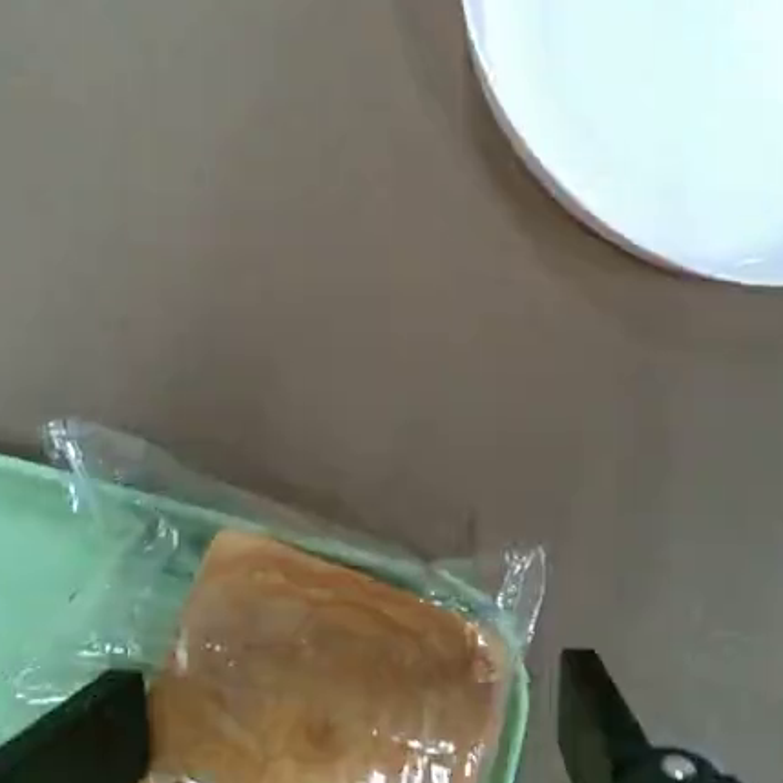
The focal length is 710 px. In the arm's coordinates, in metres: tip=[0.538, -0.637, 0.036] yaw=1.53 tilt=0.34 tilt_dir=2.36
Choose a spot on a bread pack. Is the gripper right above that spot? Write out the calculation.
Bread pack: at (325, 710)
Going straight down, the gripper lands at: (356, 659)
Gap right in the image ≈ -0.008 m
Gap up in the image ≈ -0.007 m
Image right, in the arm's axes = (cos(yaw), sin(yaw)) = (cos(1.53), sin(1.53)) = (0.041, 0.999)
Image up, in the arm's axes = (-sin(yaw), cos(yaw)) = (-0.999, 0.041)
Move = gap right · image right + gap up · image up = -0.008 · (0.041, 0.999) + (-0.007) · (-0.999, 0.041) = (0.007, -0.008) m
New position = tip + move = (0.538, -0.637) + (0.007, -0.008) = (0.545, -0.645) m
Distance to move = √(0.007² + (-0.008)²) = 0.011 m
Lined up (within 0.02 m)? 0.011 < 0.02, so yes
